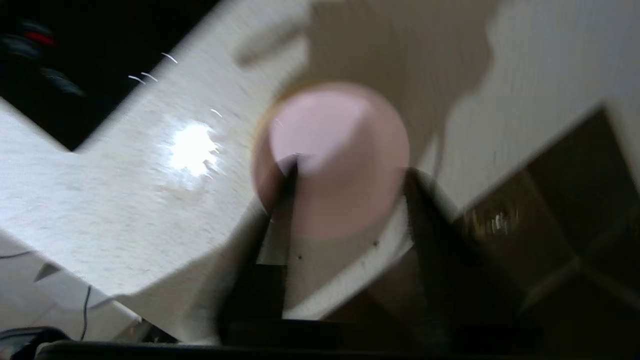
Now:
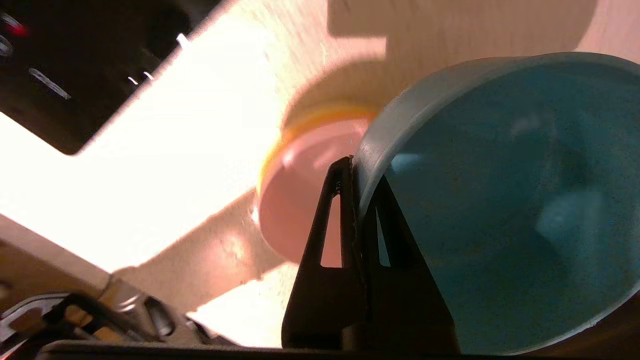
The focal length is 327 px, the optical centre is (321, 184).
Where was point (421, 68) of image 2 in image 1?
[376, 51]
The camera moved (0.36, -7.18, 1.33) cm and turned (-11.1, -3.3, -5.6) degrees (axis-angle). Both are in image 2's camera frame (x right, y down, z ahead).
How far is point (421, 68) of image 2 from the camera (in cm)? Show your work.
Match in image 1: (376, 51)
Lens distortion: small
Without the rotation = (376, 51) rotated by (11.1, 3.3, 5.6) degrees = (420, -25)
Disparity in y = -25 − 68 = -93 px
Pixels from centre = -25 − 184 = -209 px
Depth = (focal length × move down − pixels from centre × move ahead) ÷ disparity = (327 × (-7.18) − (-209) × 1.33) ÷ (-93) = (-2347.86 − (-277.97)) ÷ (-93) = -2069.89 ÷ (-93) = 22.3 cm
